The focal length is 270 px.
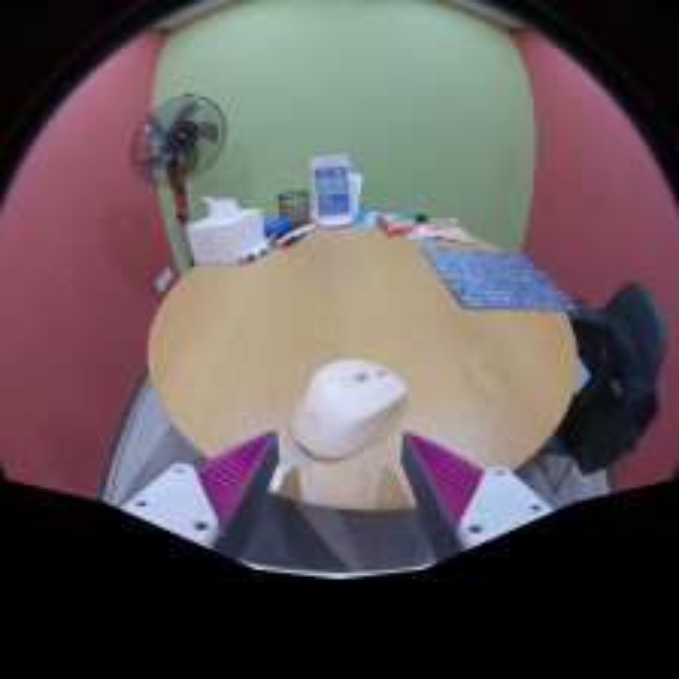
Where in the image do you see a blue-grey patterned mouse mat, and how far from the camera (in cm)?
(492, 280), 43.3 cm

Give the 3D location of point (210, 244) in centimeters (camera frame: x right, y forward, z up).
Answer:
(-28.0, 50.1, 20.5)

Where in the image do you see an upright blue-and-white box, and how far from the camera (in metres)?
[331,192], 0.618 metres

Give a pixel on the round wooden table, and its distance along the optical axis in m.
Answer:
[274,334], 0.335 m

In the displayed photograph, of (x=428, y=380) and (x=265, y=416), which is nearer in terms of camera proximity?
(x=265, y=416)

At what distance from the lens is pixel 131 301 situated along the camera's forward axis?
1.075 meters

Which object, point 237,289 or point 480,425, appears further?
point 237,289

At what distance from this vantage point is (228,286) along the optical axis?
17.46 inches

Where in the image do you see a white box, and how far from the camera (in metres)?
[228, 231], 0.471 metres

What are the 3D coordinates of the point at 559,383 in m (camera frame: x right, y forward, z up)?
(0.280, 0.245, -0.057)

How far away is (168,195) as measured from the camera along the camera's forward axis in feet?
3.894

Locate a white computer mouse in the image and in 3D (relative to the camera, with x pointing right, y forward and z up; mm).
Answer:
(353,407), at (10, 203, -54)

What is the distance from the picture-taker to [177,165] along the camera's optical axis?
2.511 feet

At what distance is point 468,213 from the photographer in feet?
4.483

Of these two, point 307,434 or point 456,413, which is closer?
point 307,434

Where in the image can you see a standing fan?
[177,140]

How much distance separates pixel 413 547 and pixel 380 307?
0.818m

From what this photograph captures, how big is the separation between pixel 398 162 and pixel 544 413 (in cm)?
142.2

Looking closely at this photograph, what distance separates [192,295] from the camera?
0.432 metres

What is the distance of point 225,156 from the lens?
1.092 m

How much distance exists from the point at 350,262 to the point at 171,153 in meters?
0.925

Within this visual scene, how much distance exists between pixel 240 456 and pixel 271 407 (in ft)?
0.440

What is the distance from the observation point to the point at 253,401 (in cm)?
25.5
